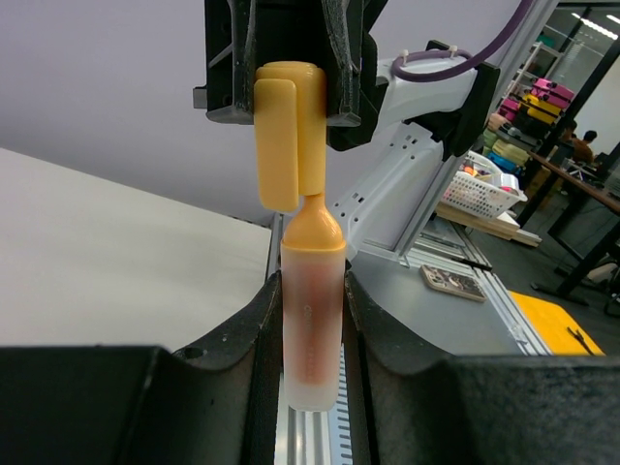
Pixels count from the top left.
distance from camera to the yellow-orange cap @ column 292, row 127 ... 107mm
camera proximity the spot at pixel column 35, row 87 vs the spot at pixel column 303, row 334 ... the spot at pixel column 303, row 334
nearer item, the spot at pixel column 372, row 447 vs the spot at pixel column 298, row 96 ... the spot at pixel column 372, row 447
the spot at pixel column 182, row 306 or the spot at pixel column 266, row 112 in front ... the spot at pixel column 266, row 112
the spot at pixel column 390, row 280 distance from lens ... 765mm
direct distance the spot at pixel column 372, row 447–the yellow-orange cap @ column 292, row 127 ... 81mm
